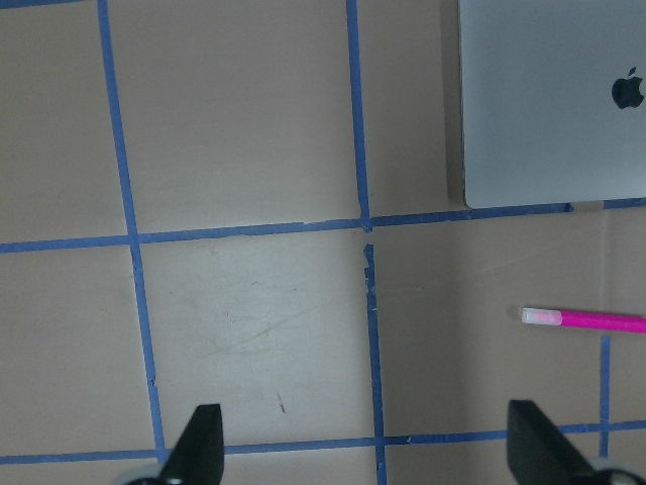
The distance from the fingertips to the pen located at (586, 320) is 406 mm.
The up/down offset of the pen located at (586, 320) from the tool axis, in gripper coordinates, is 56 mm down.
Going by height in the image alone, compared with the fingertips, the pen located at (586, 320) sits higher.
